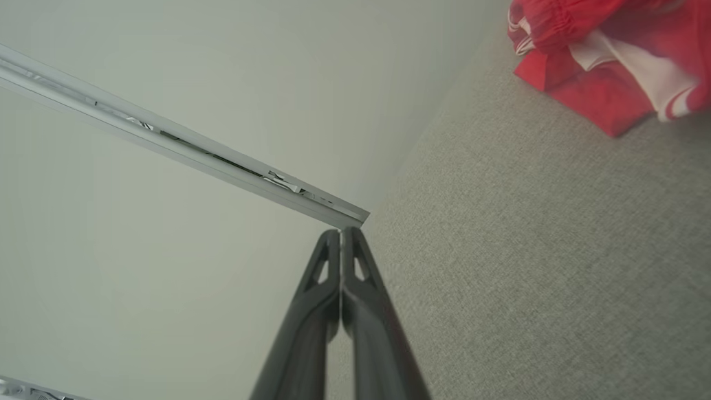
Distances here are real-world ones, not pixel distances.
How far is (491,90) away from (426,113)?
40.0 cm

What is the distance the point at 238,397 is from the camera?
3.468ft

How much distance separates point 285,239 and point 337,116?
0.325m

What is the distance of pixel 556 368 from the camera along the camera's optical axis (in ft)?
0.538

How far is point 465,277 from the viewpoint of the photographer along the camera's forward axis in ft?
0.775

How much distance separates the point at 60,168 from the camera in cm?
66.2

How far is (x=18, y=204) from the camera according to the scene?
0.687 metres

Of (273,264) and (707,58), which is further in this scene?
(273,264)

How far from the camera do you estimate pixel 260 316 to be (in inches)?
36.37

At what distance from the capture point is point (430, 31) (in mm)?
616

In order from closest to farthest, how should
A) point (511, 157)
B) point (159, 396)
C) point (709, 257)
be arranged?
point (709, 257) → point (511, 157) → point (159, 396)

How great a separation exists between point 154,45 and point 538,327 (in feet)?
2.329

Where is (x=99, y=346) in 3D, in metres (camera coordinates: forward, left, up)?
(0.910, 0.713, -0.409)

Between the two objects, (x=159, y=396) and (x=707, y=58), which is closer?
(x=707, y=58)

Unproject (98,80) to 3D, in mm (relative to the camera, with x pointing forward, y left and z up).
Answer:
(599, 490, 227)

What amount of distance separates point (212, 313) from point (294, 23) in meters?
0.750

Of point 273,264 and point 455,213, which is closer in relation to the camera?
point 455,213

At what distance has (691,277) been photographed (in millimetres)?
131

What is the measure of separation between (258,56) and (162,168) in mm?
317

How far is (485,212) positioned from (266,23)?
53.9 cm

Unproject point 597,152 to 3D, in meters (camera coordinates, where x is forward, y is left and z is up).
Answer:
(0.183, -0.129, 0.026)

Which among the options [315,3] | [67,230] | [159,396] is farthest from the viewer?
[159,396]

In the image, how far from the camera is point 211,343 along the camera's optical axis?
952 mm
